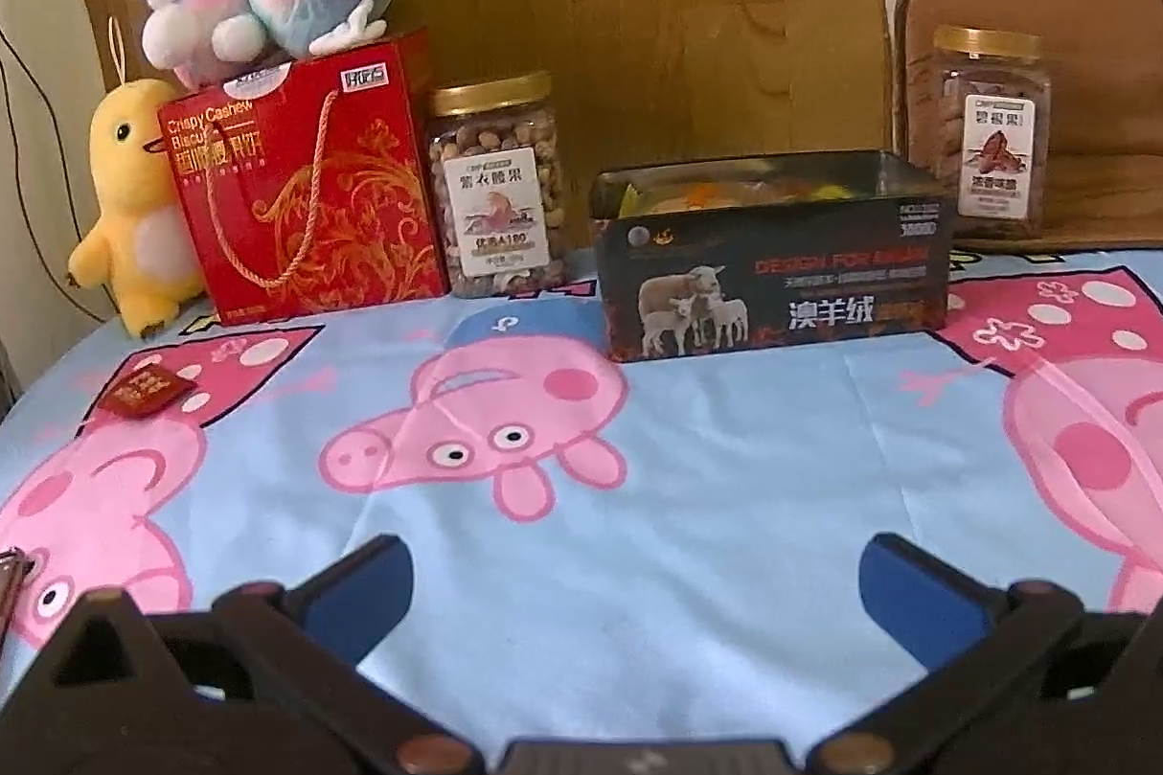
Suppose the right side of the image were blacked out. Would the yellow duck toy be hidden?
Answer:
no
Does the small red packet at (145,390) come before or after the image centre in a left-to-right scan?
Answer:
before
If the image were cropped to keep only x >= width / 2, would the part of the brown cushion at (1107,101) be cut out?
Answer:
no
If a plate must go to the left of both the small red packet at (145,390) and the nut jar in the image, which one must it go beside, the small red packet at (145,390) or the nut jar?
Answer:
the small red packet
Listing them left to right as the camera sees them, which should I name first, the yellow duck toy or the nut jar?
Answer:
the yellow duck toy
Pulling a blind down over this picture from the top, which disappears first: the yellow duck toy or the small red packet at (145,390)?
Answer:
the yellow duck toy
